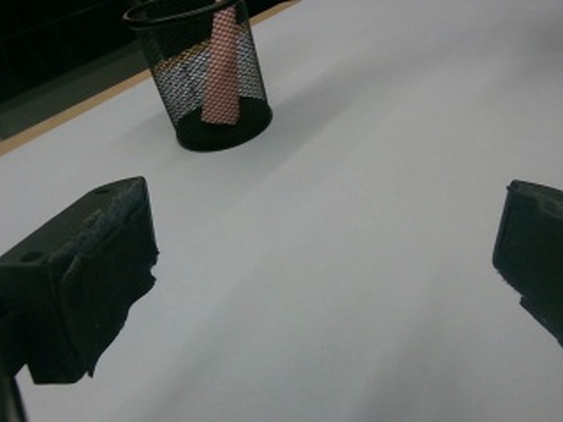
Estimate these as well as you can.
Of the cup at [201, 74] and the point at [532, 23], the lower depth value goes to the cup at [201, 74].
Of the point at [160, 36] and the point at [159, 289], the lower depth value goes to the point at [159, 289].
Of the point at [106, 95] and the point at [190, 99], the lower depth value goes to the point at [190, 99].
